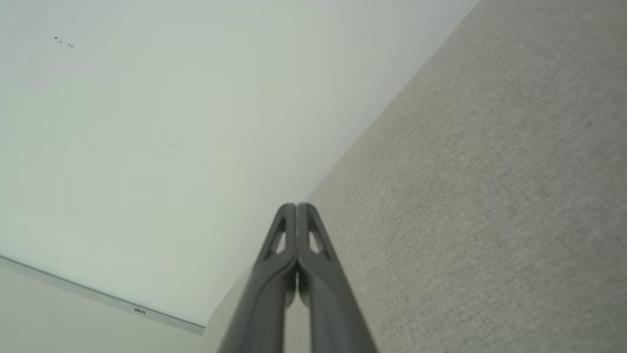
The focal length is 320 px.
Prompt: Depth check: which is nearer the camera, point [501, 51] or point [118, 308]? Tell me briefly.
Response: Point [501, 51] sits closer.

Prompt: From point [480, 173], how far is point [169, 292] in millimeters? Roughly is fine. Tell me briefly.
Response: That's roughly 1024 mm.

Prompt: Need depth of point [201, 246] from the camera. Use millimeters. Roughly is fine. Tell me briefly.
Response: Roughly 842 mm from the viewpoint.

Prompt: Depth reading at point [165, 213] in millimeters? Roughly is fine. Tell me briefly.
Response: Estimated at 776 mm.

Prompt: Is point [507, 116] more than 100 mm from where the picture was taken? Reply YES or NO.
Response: YES

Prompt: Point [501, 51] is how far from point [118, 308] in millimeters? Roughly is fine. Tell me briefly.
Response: Around 1223 mm, point to point.

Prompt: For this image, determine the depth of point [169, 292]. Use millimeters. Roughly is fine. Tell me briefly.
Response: 973 mm from the camera.

